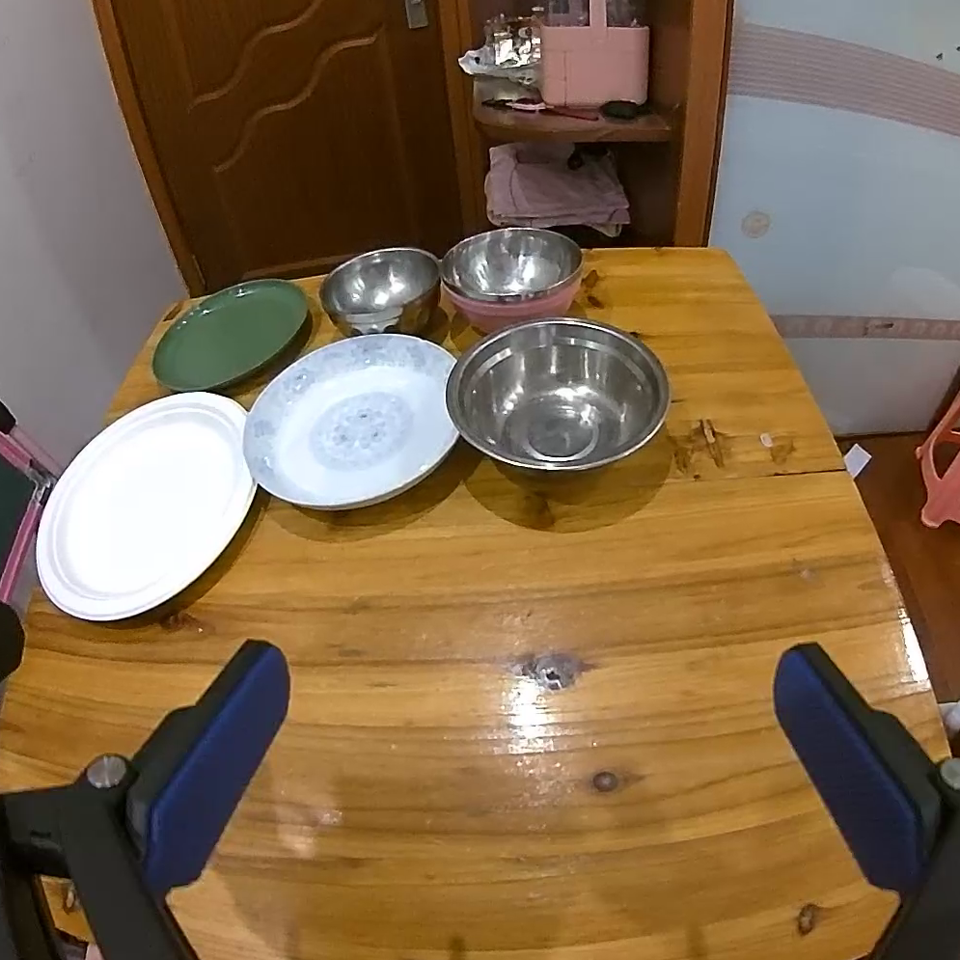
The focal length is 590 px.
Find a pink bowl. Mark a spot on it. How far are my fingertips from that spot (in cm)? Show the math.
Where the fingertips would meet: pixel (534, 638), depth: about 12.9 cm
Pink bowl: pixel (510, 315), depth: about 45.7 cm
Forward = object depth - fingertip depth = 45.7 - 12.9 = 32.8 cm
Right of the fingertips: about -1.6 cm
Down from the fingertips: about -16.5 cm
Distance = sqrt(forward^2 + right^2 + down^2) = sqrt(32.8^2 + (-1.6)^2 + (-16.5)^2) = 36.8 cm
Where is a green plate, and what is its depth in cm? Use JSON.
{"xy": [232, 333], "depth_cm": 53.7}
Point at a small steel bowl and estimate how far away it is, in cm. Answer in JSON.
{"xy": [381, 291], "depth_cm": 51.3}
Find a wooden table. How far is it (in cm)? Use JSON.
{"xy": [489, 786], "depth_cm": 28.1}
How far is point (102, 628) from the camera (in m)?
0.34
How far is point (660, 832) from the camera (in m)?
0.26
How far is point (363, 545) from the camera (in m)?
0.38
